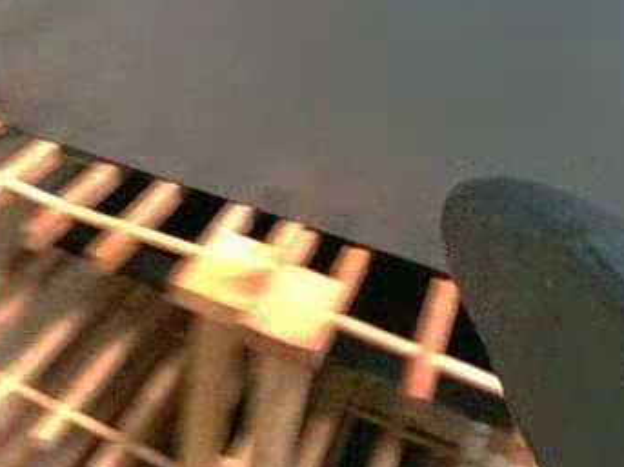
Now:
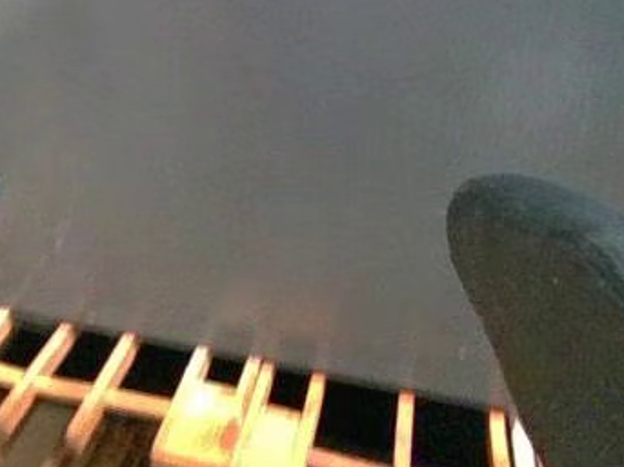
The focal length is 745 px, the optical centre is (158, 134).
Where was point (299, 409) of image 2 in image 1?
[327, 274]
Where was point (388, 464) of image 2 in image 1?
[418, 340]
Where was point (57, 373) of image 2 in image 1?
[97, 208]
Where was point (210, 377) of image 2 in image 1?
[247, 233]
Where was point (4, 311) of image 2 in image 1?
[50, 144]
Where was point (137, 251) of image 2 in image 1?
[191, 93]
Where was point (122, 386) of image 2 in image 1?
[160, 229]
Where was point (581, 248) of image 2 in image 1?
on the gripper
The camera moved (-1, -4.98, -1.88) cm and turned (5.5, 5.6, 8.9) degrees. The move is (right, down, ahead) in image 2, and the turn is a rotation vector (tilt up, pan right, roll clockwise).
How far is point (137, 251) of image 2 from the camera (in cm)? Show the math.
Same point in image 1: (191, 93)
Lens distortion: small
With the camera's turn undone = (191, 93) rotated by (-5.5, -5.6, -8.9) degrees = (117, 165)
Parallax in y = 165 - 251 = -86 px
Pixels from centre = 165 - 134 = 31 px
Depth = (focal length * move down - pixels from centre * move ahead) / parallax = (745 * (-4.98) - 31 * (-1.88)) / (-86) = (-3710.1 - (-58.28)) / (-86) = -3651.82 / (-86) = 42.5 cm
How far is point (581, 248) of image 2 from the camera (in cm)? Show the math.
Same point in image 1: it moves with the camera, so can't triangulate
Depth ≈ 7.3 cm
